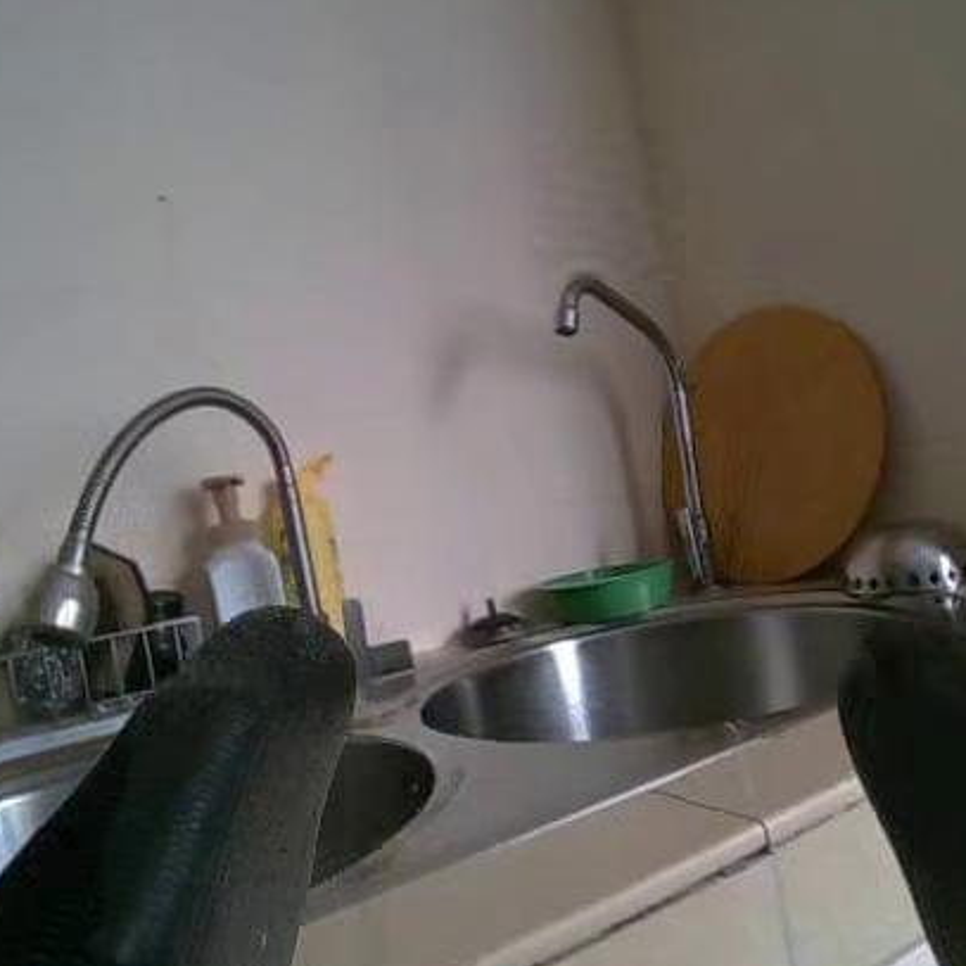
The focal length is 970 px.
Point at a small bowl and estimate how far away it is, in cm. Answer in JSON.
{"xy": [615, 592], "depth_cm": 91.2}
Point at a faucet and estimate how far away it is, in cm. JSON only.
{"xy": [585, 286], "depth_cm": 84.5}
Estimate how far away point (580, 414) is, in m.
1.035
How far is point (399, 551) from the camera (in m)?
0.912
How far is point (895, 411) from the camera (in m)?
0.897
